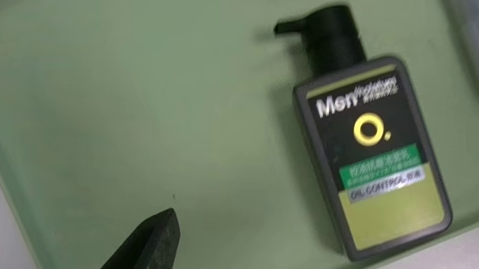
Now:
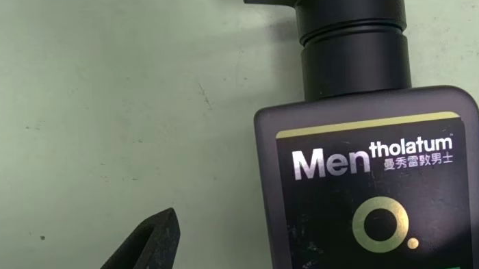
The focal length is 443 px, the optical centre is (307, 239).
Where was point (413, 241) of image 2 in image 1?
[387, 135]
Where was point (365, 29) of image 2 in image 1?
[339, 36]
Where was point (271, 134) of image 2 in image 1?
[303, 97]
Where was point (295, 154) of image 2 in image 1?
[318, 104]
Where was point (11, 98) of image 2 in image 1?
[147, 118]
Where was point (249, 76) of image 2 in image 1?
[278, 78]
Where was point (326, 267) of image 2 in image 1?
[346, 158]
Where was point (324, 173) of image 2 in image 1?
[334, 110]
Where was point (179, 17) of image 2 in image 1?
[234, 55]
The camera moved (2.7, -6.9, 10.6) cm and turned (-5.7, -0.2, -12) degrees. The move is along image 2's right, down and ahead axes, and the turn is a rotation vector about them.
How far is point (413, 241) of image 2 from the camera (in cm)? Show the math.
Match in image 1: (387, 135)
Lens distortion: small
Corrected for the turn = (387, 135) rotated by (5.7, 0.2, 12) degrees = (416, 107)
Parallax in y = 107 - 241 = -134 px
Pixels from centre = 107 - 239 = -132 px
Depth = (focal length * move down - pixels from centre * move ahead) / parallax = (443 * (-6.9) - (-132) * 10.6) / (-134) = (-3056.7 - (-1399.2)) / (-134) = -1657.5 / (-134) = 12.4 cm
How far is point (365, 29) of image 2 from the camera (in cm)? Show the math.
Match in image 1: (339, 36)
Lens distortion: small
Corrected for the turn = (339, 36) rotated by (5.7, 0.2, 12) degrees = (391, -8)
Parallax in y = -8 - 29 = -37 px
Pixels from centre = -8 - 239 = -247 px
Depth = (focal length * move down - pixels from centre * move ahead) / parallax = (443 * (-6.9) - (-247) * 10.6) / (-37) = (-3056.7 - (-2618.2)) / (-37) = -438.5 / (-37) = 11.9 cm
